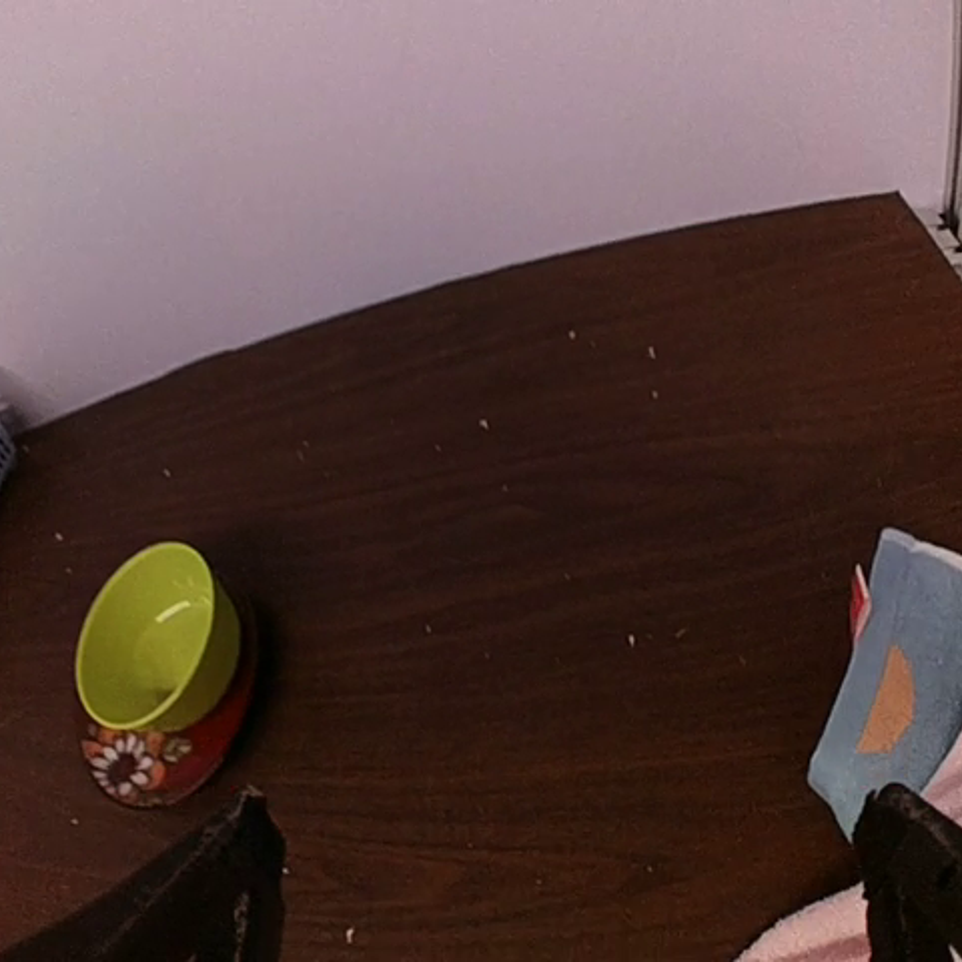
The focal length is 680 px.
| the red flowered plate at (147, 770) left/right from fingers (metres; count left as positive) | 0.243 |
| the red flowered plate offset from fingertips along pointing direction (metres) | 0.161 |
| gripper advance to level with the yellow bowl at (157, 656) (metres) | 0.212 |
| the yellow bowl left or right of hand | left |
